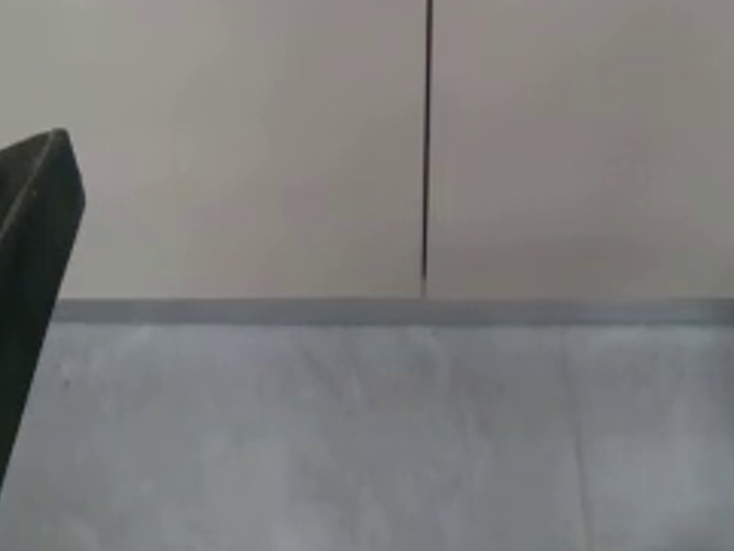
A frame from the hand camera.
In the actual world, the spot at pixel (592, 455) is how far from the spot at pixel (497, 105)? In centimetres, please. Approximately 31.3 centimetres.
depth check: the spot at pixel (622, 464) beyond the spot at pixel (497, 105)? Yes.
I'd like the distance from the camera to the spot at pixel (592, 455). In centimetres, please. Depth: 74.7 centimetres.
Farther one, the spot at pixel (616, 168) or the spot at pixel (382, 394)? The spot at pixel (382, 394).
